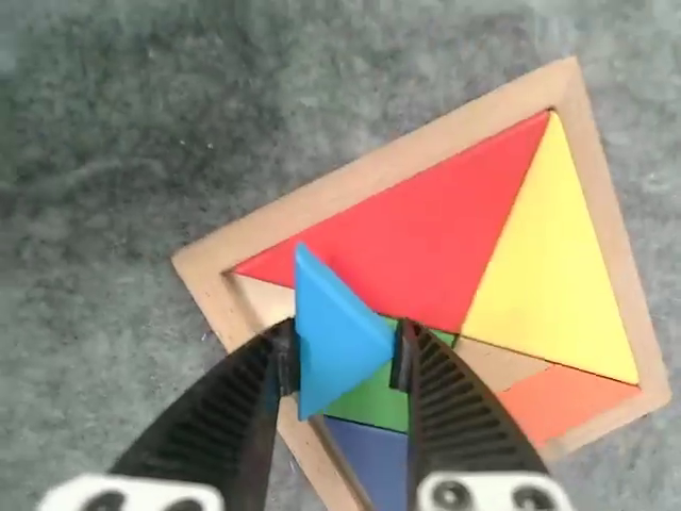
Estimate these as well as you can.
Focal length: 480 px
Input: camera to point [35, 214] distance pls
Use centimeters.
Output: 12.3
Input: Point to a big red triangle, then give the depth in centimeters.
Output: [415, 240], 13.4 cm
Input: what is distance between point [109, 19] and point [56, 27]
Use centimeters.
Output: 1.2
Input: Is a big yellow triangle visible?
Output: Yes.
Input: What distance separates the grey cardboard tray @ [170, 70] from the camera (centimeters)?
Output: Can't see any grey cardboard tray.
Input: Locate the square wooden tray with one point.
Output: [394, 160]
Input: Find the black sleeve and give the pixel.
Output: Not in the image.
